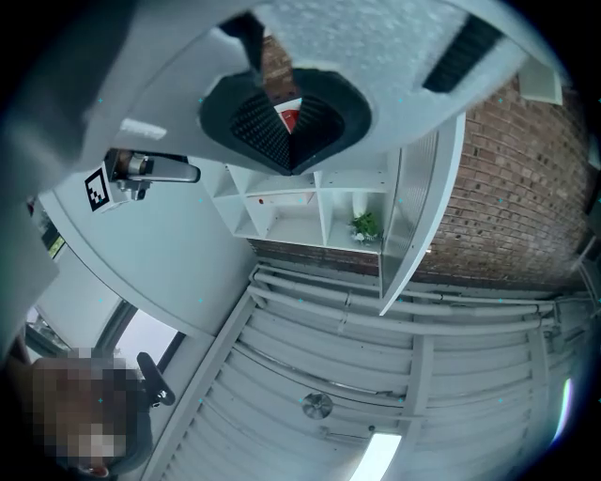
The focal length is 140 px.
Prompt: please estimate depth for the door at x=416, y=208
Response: ~237 millimetres

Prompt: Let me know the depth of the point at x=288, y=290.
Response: ~1551 millimetres

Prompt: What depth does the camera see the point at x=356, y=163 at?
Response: ~577 millimetres

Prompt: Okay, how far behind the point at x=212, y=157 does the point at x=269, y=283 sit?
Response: ~1569 millimetres

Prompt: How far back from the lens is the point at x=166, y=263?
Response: ~831 millimetres

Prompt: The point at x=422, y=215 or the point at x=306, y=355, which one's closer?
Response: the point at x=422, y=215

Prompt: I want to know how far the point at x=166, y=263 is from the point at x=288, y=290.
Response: ~1200 millimetres

